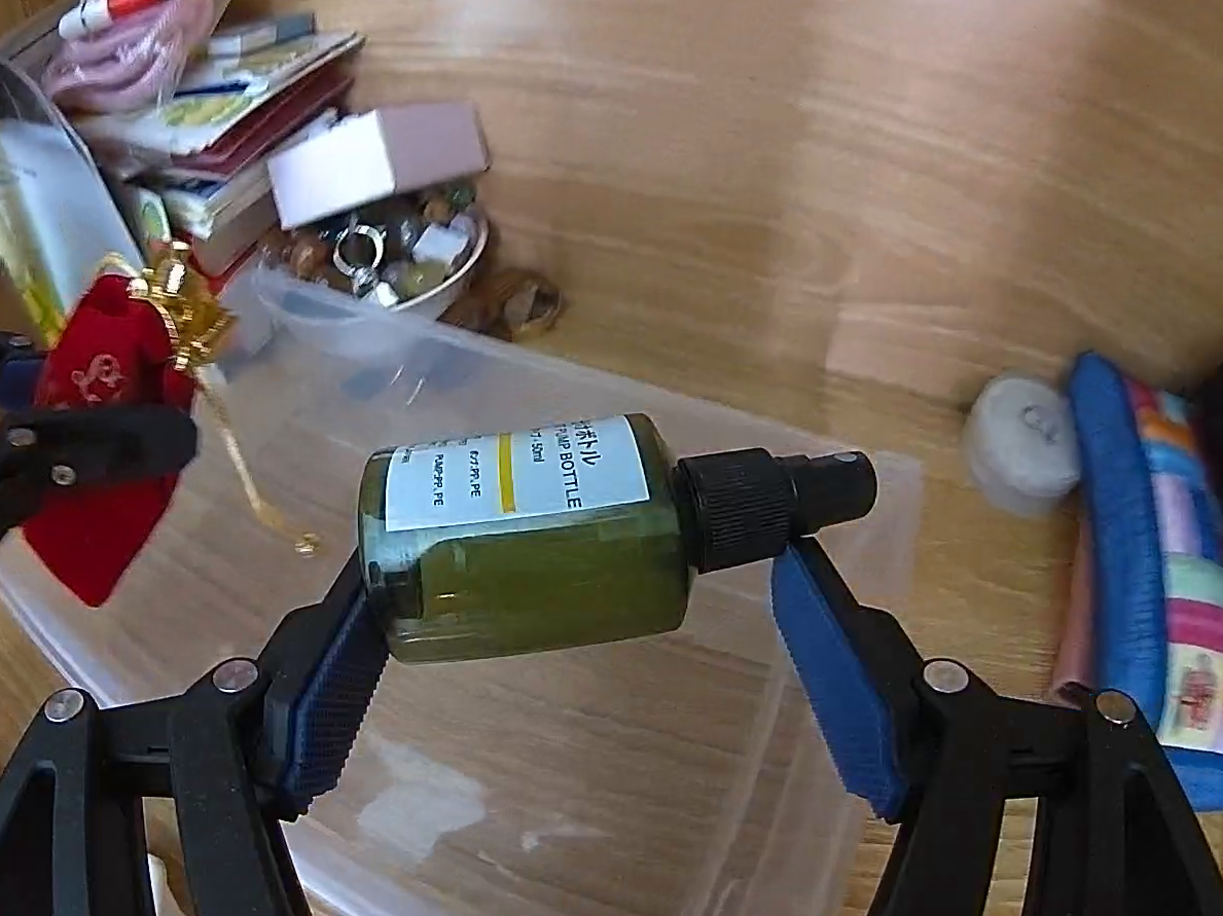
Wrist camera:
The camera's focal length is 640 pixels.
I need the width of the green pump bottle.
(A) 2.2 centimetres
(B) 6.1 centimetres
(C) 3.7 centimetres
(D) 1.4 centimetres
(C)
How far off is the green pump bottle from whoever took this picture?
(A) 9.4 centimetres
(B) 17.8 centimetres
(C) 5.0 centimetres
(A)
